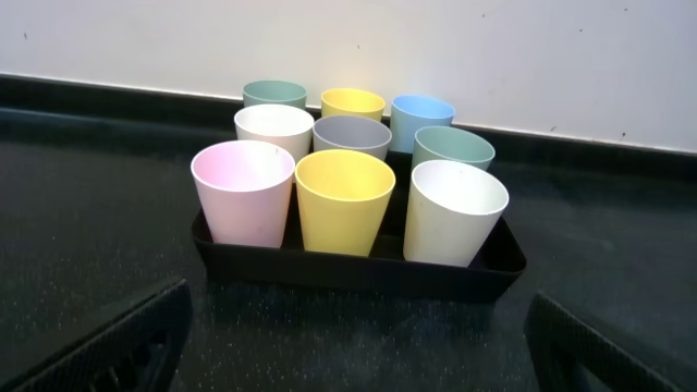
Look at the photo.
the yellow cup at pixel (344, 179) vs the green cup at pixel (449, 143) farther	the green cup
estimated 3D distance, the pink cup at pixel (243, 169) to the green cup at pixel (449, 143)	0.21 meters
the pink cup at pixel (243, 169) distance to camera	0.29 meters
width of the pink cup at pixel (243, 169)	0.06 meters
the yellow cup at pixel (344, 179) est. width	0.06 meters
camera-to-black tray distance	0.27 meters
